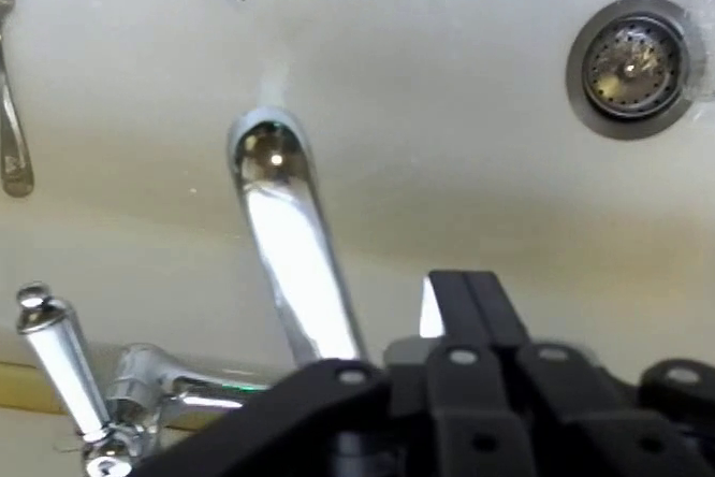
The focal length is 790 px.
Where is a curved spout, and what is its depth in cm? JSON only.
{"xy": [267, 146], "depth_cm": 25.5}
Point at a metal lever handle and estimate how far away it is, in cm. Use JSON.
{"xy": [47, 323], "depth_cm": 28.0}
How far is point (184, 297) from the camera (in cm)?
61.9
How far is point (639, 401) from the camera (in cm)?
12.1
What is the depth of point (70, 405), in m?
0.296
